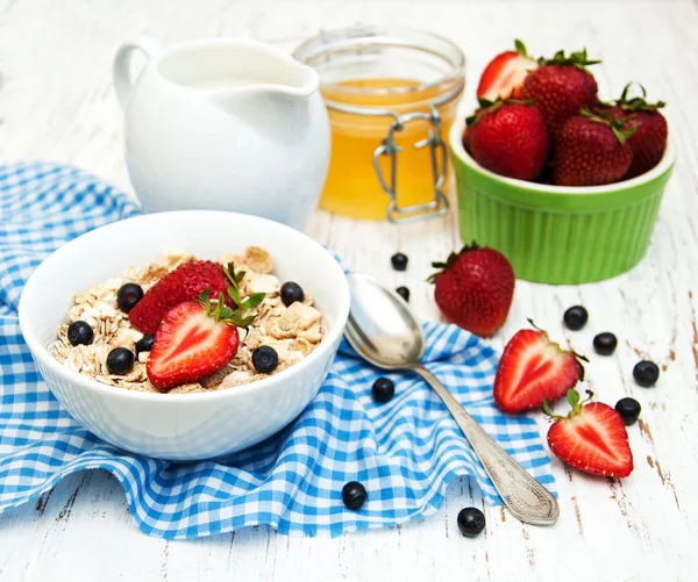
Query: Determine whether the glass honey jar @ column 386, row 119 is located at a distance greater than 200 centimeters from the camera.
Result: No
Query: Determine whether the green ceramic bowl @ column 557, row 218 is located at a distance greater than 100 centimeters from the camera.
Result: No
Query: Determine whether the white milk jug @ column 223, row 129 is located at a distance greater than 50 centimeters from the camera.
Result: Yes
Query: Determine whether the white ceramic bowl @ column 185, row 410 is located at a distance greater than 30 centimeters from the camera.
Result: Yes
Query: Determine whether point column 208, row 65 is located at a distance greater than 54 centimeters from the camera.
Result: Yes
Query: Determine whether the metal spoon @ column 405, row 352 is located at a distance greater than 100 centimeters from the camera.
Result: No
